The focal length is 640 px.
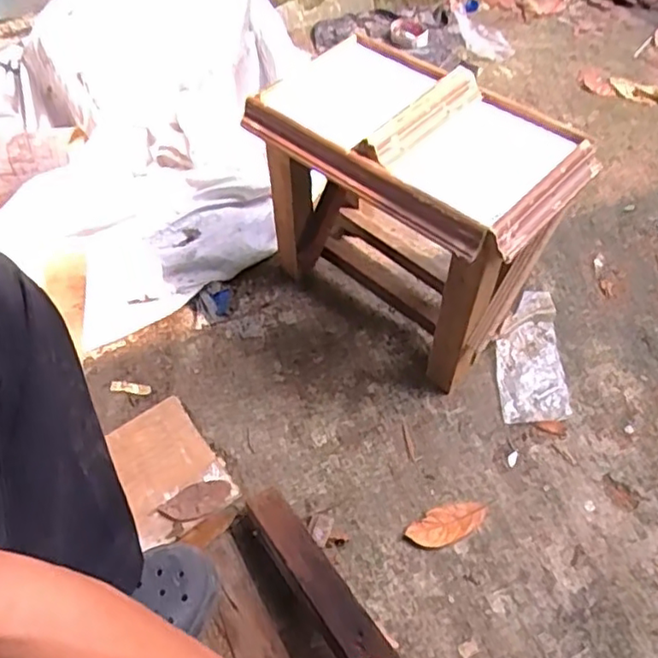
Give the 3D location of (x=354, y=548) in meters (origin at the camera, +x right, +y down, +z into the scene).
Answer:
(0.030, 0.257, 0.745)

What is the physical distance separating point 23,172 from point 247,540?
712 mm

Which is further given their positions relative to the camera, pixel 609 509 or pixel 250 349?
pixel 250 349

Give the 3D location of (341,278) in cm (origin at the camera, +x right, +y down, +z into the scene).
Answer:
(1.9, -7.9, 98.3)

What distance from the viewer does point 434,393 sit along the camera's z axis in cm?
86.9

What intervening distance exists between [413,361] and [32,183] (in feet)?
2.211

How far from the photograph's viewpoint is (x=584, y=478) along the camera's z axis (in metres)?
0.787

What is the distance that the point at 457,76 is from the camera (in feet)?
2.403

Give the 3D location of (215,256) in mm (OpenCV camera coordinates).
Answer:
(-178, -114, 1003)

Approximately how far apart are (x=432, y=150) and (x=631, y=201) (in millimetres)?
554

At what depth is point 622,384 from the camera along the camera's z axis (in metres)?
0.870

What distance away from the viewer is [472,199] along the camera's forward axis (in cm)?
78.4

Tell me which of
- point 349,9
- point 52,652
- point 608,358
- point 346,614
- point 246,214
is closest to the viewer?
point 52,652

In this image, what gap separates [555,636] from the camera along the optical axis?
26.79 inches

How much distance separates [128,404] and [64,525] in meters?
0.437

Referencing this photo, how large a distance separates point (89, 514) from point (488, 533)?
459 mm

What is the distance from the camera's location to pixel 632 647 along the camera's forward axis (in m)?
0.671

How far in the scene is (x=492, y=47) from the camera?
4.705ft

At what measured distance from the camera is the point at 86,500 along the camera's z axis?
50.1 cm

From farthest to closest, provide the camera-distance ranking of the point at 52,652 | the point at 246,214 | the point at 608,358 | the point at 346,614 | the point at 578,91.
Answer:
the point at 578,91
the point at 246,214
the point at 608,358
the point at 346,614
the point at 52,652

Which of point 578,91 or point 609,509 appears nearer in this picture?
point 609,509

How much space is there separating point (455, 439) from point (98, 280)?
1.977 feet

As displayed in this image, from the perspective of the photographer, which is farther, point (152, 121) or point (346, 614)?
point (152, 121)
